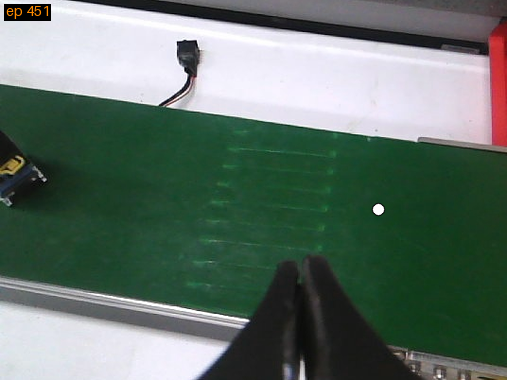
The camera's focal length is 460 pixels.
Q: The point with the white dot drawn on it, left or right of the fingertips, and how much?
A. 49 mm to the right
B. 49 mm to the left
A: A
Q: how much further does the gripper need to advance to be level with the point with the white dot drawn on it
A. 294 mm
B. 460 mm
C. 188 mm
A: C
